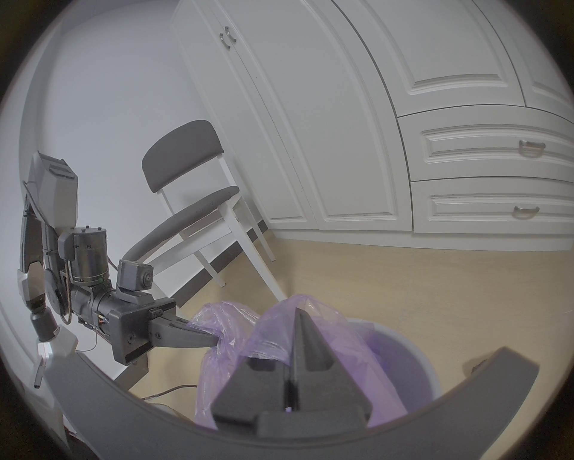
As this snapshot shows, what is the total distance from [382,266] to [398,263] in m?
0.059

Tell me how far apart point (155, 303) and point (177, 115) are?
111.0 centimetres

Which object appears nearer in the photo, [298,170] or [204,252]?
[298,170]

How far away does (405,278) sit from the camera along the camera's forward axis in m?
0.402

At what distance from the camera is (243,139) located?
2.190 feet

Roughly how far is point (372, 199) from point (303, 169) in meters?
0.285

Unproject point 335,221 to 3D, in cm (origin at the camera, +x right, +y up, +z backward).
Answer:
(20.8, 3.9, -63.7)

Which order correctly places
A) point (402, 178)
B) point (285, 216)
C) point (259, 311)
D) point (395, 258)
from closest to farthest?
point (402, 178), point (395, 258), point (259, 311), point (285, 216)

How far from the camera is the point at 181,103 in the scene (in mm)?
689

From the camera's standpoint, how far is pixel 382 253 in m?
0.538

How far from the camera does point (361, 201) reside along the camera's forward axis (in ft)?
1.670

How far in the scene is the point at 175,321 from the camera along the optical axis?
12.9cm

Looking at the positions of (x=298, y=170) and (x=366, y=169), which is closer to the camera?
(x=366, y=169)

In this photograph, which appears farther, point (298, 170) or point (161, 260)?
point (298, 170)

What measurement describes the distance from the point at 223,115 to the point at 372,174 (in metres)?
0.745

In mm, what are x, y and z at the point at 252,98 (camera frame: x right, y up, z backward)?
(-137, 529, -500)

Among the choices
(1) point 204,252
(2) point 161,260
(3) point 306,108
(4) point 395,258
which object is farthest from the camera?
(1) point 204,252

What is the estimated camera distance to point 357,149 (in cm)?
41.4

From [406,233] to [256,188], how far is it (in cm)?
74.3

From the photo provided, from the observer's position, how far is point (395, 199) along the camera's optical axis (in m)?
0.423

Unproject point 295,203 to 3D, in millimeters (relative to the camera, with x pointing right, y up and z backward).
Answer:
(45, 128, -721)

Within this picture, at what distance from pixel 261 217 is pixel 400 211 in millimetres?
951

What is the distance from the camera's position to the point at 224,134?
0.718 metres
